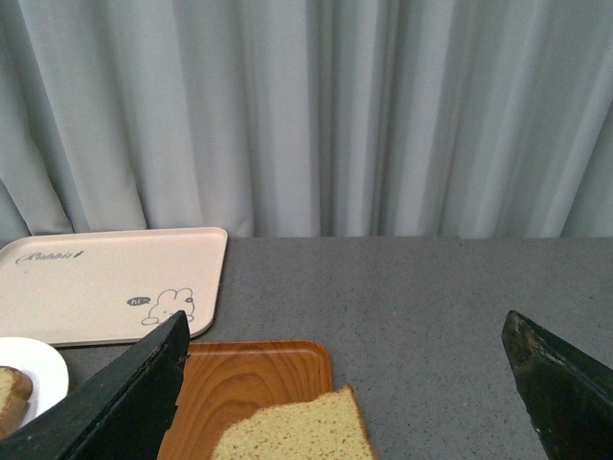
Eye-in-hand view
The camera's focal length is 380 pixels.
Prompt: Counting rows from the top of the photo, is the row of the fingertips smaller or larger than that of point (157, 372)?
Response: Smaller.

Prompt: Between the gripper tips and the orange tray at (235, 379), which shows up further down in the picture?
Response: The orange tray at (235, 379).

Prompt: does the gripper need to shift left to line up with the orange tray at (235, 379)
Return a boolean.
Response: True

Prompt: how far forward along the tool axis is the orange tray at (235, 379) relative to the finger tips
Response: Approximately 8.3 inches.

